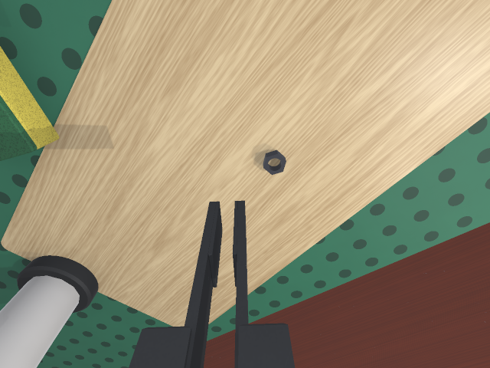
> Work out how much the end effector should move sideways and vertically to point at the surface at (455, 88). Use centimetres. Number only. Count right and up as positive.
+18.5, +4.5
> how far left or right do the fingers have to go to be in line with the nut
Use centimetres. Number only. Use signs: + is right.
+4.1
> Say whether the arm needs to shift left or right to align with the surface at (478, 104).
right
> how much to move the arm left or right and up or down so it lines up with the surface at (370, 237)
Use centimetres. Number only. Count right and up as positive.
+15.5, -11.7
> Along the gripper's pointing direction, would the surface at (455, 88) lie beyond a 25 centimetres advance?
no
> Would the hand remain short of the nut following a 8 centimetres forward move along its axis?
yes
